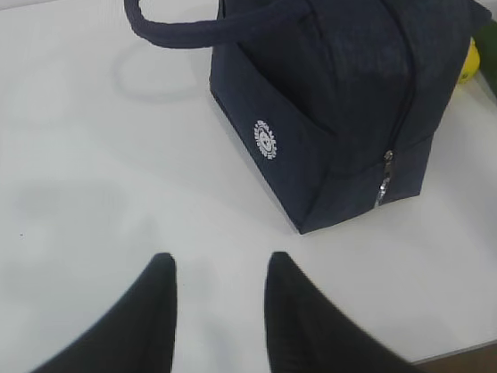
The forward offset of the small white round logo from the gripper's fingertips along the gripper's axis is 27 centimeters.
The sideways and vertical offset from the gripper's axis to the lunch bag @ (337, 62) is 7 centimeters right and 4 centimeters up.
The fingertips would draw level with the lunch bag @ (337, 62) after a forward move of 17 centimeters.
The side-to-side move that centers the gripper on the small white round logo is 4 centimeters right.
